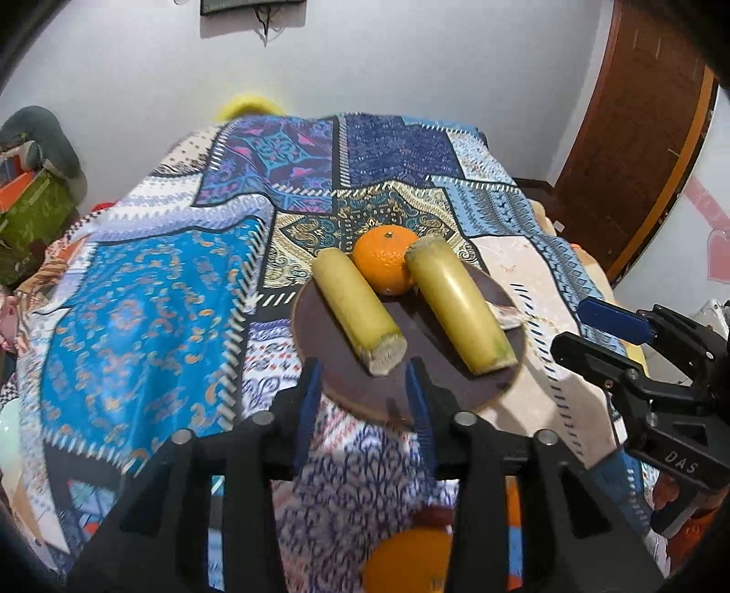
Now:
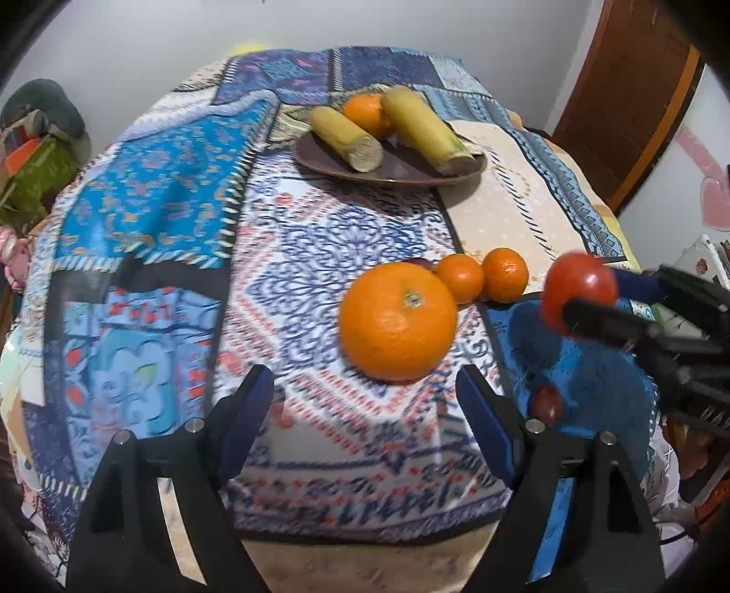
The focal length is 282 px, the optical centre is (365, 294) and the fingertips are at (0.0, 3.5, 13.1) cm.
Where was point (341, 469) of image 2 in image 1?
out of view
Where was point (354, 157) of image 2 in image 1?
[373, 364]
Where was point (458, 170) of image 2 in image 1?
[496, 372]
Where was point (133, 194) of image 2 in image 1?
[109, 370]
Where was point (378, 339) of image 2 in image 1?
out of view
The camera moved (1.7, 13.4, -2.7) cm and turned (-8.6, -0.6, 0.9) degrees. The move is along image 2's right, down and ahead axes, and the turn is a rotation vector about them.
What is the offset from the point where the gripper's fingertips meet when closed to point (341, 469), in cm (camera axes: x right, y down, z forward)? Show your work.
Same point in image 1: out of view, so can't triangulate
Depth by eye ≈ 11.7 cm
Right of the camera ≈ -1.2 cm
Down from the camera ≈ 8.5 cm
From the fingertips = (right, down, depth) − fingertips = (-1.2, 8.5, 11.7) − (0.0, 3.5, 13.1) = (-1.2, 5.0, -1.4) cm
Between the fingers? no
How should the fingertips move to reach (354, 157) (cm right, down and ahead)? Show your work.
Same point in image 1: (373, 364)
Lens distortion: too large to triangulate
Depth by eye ≈ 21.7 cm
Right of the camera ≈ -1.0 cm
Down from the camera ≈ -11.5 cm
From the fingertips = (right, down, depth) − fingertips = (-1.0, -11.5, 21.7) − (0.0, 3.5, 13.1) = (-1.0, -15.0, 8.6) cm
Between the fingers? no
